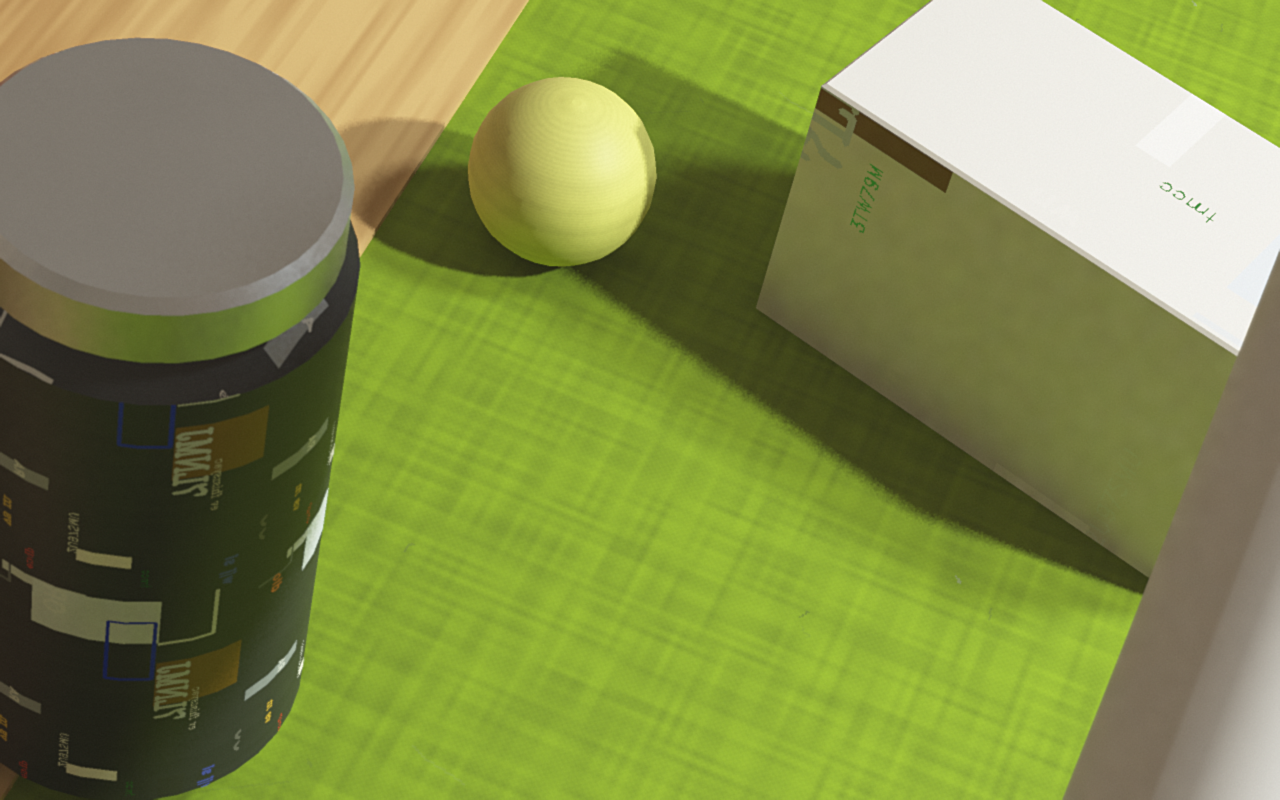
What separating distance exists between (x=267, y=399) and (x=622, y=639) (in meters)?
0.15

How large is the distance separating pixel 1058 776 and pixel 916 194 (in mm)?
126

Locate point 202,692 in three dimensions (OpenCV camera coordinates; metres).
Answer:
(-0.079, 0.053, 0.523)

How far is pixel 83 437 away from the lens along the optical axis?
466 millimetres

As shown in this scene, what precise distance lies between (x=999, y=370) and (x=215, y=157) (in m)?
0.22

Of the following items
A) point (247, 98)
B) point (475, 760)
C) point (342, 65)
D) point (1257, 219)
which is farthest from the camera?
point (342, 65)

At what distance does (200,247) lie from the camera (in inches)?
17.97

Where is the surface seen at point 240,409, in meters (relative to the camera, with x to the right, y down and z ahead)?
(-0.065, 0.002, 0.467)

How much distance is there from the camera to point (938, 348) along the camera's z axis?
637mm

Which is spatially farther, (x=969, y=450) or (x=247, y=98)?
(x=969, y=450)

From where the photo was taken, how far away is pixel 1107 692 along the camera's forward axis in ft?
1.08

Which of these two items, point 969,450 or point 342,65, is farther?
point 342,65

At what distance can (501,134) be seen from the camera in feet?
2.10

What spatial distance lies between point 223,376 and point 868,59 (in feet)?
0.69

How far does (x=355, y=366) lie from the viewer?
636 mm

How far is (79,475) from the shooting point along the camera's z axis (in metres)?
0.47

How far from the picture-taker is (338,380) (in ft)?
1.61
